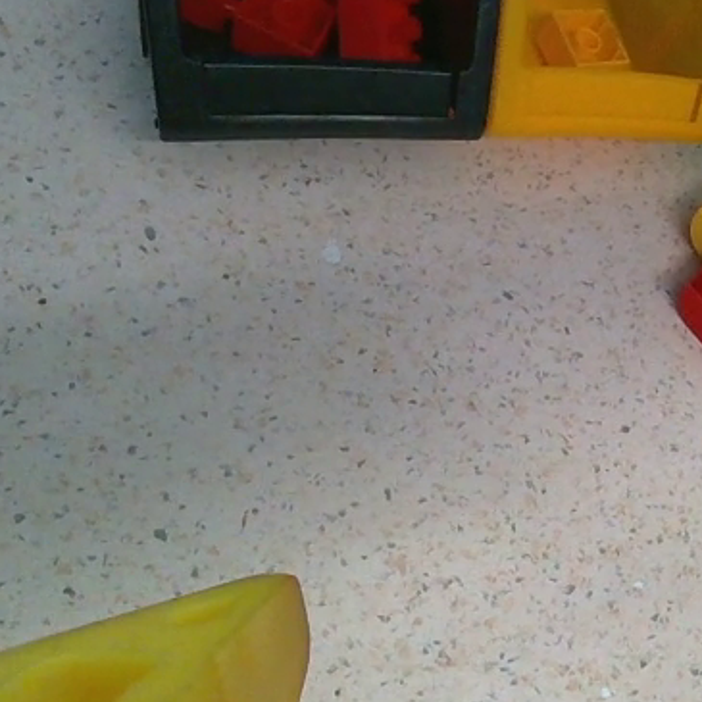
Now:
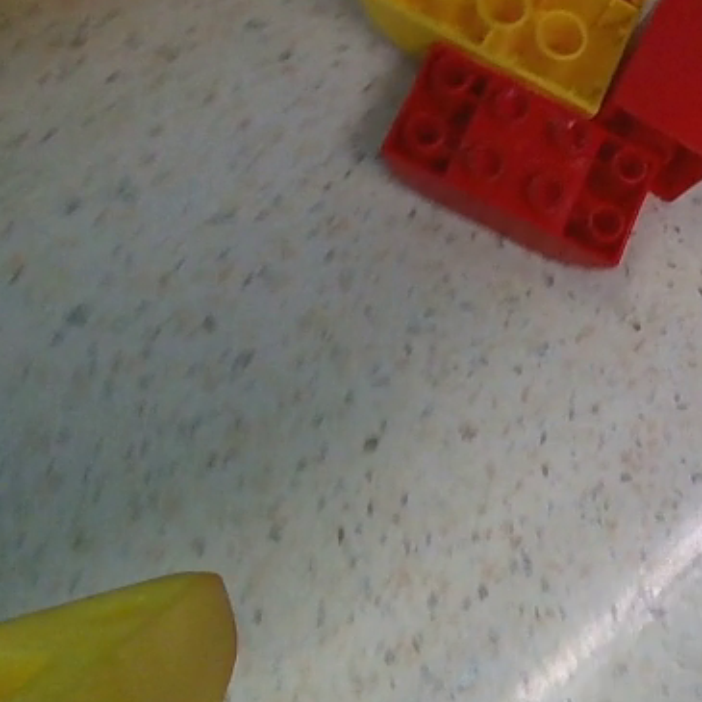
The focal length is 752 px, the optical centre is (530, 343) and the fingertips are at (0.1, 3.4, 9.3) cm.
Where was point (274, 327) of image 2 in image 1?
[596, 347]
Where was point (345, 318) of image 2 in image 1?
[630, 360]
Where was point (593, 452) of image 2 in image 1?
out of view
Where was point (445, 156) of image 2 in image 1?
out of view
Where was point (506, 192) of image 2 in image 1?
out of view
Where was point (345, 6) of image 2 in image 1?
[670, 218]
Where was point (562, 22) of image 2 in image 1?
out of view
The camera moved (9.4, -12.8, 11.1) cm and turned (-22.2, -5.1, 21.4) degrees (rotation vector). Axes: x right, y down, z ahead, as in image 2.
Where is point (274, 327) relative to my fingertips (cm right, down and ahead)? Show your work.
Match in image 1: (596, 347)
Lens distortion: small
Without the rotation = (596, 347) rotated by (22.2, 5.1, -21.4) degrees = (610, 5)
Disparity in x = 610 - 274 = 336 px
Pixels from centre = 610 - 530 = 80 px
Depth = (focal length * move right - pixels from centre * move ahead) / disparity = (752 * 9.4 - 80 * 11.1) / 336 = (7068.8 - 888) / 336 = 6180.8 / 336 = 18.4 cm
Right of the camera = (x - centre x) * depth / focal length = (274 - 530) * 18.4 / 752 = -6.3 cm
Down from the camera = (y - centre y) * depth / focal length = (327 - 343) * 18.4 / 752 = -0.4 cm
Offset = (right, down, depth) - fingertips = (-6.3, -0.4, 18.4) - (0.1, 3.4, 9.3) = (-6.4, -3.8, 9.1) cm
If I closed now, would that point be between the fingertips? no
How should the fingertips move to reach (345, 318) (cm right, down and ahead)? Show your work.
Match in image 1: (630, 360)
Lens distortion: small
Without the rotation = (630, 360) rotated by (22.2, 5.1, -21.4) degrees = (651, 4)
Disparity in y = 4 - 318 = -314 px
Pixels from centre = 4 - 343 = -339 px
Depth = (focal length * move down - pixels from centre * move ahead) / disparity = (752 * (-12.8) - (-339) * 11.1) / (-314) = (-9625.6 - (-3762.9)) / (-314) = -5862.7 / (-314) = 18.7 cm
Right of the camera = (x - centre x) * depth / focal length = (345 - 530) * 18.7 / 752 = -4.6 cm
Down from the camera = (y - centre y) * depth / focal length = (318 - 343) * 18.7 / 752 = -0.6 cm
Offset = (right, down, depth) - fingertips = (-4.6, -0.6, 18.7) - (0.1, 3.4, 9.3) = (-4.7, -4.0, 9.4) cm
If I closed now, would that point be between the fingertips? no
